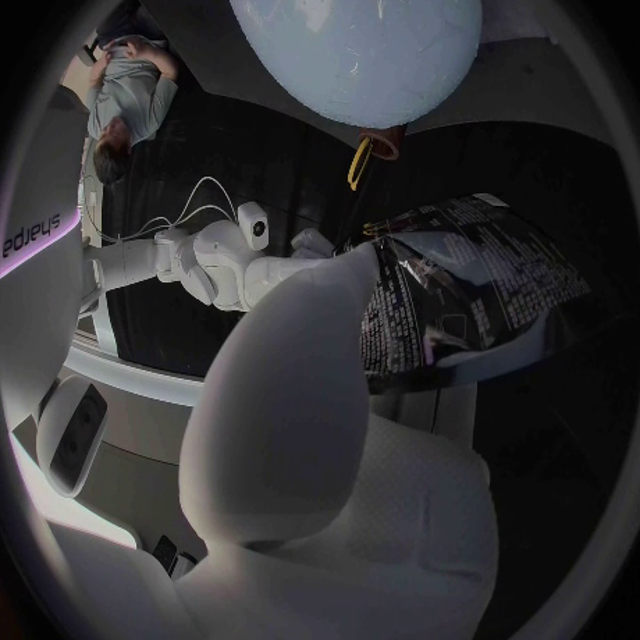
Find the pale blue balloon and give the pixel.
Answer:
(355, 46)

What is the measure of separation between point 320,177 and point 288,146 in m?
0.240

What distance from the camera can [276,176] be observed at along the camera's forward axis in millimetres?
971

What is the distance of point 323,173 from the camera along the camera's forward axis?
0.999 metres

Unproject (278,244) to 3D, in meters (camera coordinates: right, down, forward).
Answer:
(-0.266, -0.392, 1.166)

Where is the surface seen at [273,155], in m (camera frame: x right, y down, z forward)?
(-0.272, -0.758, 0.912)

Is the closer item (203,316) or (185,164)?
(185,164)

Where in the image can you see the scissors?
[362,163]

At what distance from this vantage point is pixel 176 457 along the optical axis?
971 millimetres

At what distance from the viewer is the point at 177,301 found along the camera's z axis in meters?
1.148

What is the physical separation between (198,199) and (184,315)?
67.1 centimetres

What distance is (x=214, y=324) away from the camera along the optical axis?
1292 mm

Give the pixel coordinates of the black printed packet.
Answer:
[469,297]

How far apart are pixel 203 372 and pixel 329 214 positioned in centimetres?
143.5

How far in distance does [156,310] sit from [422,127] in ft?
5.646

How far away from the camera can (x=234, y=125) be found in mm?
800

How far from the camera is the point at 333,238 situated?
1.192 meters

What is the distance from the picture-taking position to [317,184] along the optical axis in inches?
40.48
